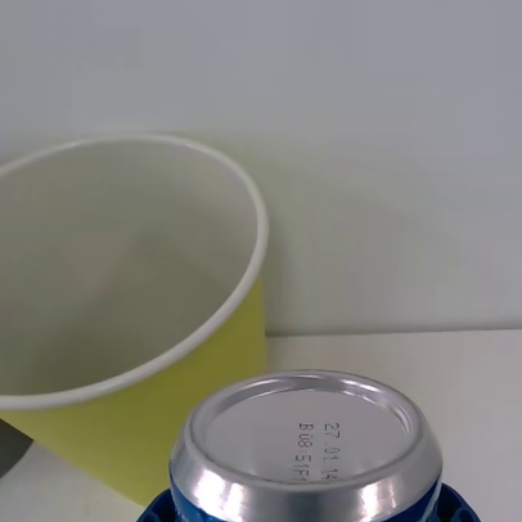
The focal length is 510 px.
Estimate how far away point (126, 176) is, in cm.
35.3
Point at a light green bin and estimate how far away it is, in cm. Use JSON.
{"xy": [116, 328], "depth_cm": 44.2}
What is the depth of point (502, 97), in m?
0.320
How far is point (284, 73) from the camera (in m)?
0.308
